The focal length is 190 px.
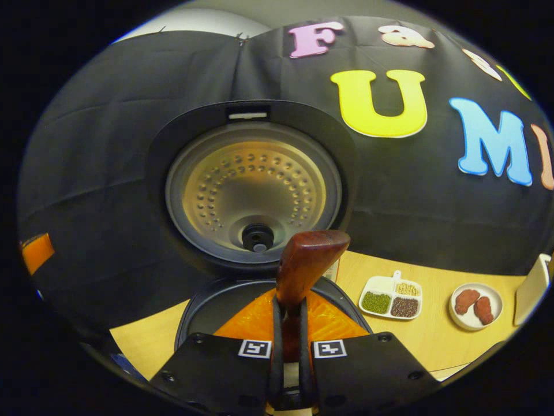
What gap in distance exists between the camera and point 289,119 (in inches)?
4.83

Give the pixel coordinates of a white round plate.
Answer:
(475, 306)

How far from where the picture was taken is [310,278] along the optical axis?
0.089 m

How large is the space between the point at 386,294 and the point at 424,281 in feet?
0.502

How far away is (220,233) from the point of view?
0.668 ft

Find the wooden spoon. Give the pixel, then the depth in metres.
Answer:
(304, 266), 0.084 metres

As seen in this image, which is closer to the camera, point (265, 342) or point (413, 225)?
point (265, 342)

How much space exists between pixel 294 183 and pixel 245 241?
0.092m

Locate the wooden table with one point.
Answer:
(439,341)

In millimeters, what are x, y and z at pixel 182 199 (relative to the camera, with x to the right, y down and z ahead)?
(-94, -10, 168)

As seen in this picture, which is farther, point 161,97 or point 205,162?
point 161,97

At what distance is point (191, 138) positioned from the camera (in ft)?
0.412

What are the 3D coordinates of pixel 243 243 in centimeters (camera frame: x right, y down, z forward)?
(-4.0, 4.6, 21.0)

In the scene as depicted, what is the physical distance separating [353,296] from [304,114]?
46.2 cm

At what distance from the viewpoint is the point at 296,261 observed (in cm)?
8.3

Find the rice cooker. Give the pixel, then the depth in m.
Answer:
[220, 306], 0.181 m

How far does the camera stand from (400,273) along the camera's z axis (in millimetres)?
427

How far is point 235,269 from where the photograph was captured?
218 mm

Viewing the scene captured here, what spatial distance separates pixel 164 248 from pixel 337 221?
0.733 metres

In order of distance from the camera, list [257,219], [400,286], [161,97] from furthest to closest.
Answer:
[161,97] > [400,286] > [257,219]

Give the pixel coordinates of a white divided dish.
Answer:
(391,297)

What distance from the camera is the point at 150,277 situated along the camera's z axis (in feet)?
1.972
